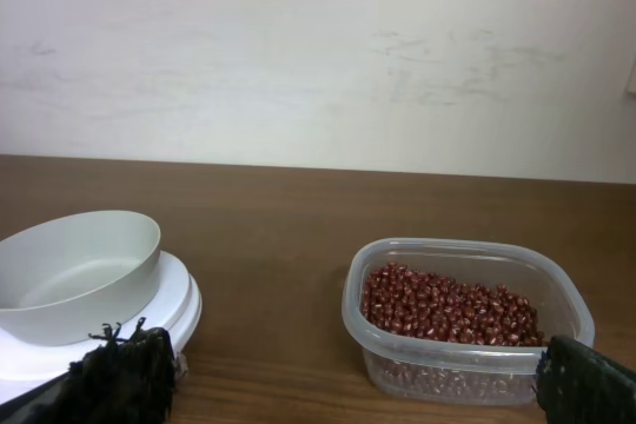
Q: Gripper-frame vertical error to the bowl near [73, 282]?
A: Down: 11.1 cm.
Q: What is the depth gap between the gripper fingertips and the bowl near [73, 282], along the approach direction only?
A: ~18.6 cm.
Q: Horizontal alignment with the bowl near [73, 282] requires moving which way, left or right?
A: Left.
